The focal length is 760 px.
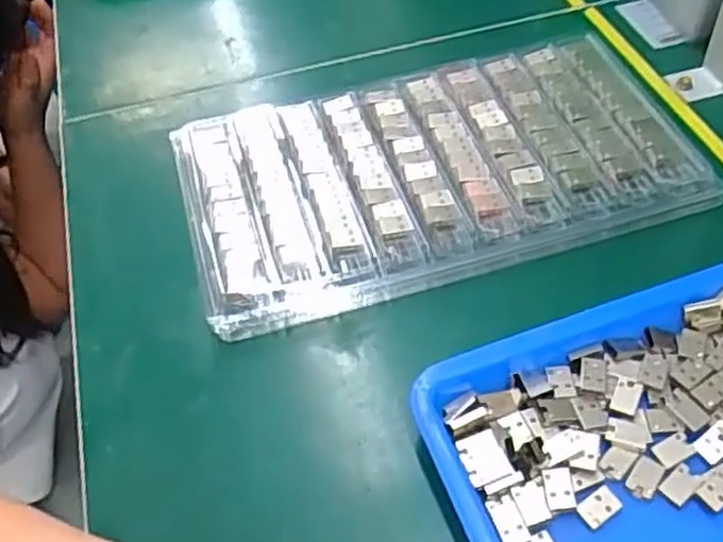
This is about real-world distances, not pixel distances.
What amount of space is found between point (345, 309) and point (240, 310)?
0.182 feet

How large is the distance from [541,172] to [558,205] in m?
0.02

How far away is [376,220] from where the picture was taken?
426mm

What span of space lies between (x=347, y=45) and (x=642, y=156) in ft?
0.76

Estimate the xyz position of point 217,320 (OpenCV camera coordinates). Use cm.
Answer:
(-7.3, 2.5, 38.9)

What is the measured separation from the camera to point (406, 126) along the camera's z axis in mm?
471

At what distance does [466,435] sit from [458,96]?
23.8cm

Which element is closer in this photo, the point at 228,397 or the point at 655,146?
the point at 228,397

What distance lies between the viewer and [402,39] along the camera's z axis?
1.872 feet

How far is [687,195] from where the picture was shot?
1.399ft

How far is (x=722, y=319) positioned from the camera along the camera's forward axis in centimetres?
37.0

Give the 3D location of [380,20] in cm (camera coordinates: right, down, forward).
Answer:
(1.5, -19.8, 59.9)

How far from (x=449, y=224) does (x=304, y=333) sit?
10.0 cm

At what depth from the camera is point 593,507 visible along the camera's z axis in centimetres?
32.1

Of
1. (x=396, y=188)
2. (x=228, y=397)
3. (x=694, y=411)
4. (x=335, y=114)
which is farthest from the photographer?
(x=335, y=114)

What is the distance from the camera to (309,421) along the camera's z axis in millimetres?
367

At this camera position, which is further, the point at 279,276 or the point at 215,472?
the point at 279,276

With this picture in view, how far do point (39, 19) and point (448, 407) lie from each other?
25.86 inches

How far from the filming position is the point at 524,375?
360 mm

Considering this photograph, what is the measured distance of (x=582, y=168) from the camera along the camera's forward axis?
1.431 ft

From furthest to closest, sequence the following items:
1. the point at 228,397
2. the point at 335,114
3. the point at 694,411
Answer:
the point at 335,114 → the point at 228,397 → the point at 694,411

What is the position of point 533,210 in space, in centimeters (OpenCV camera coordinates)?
(9.8, -3.4, 42.8)

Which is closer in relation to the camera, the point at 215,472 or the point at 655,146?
the point at 215,472
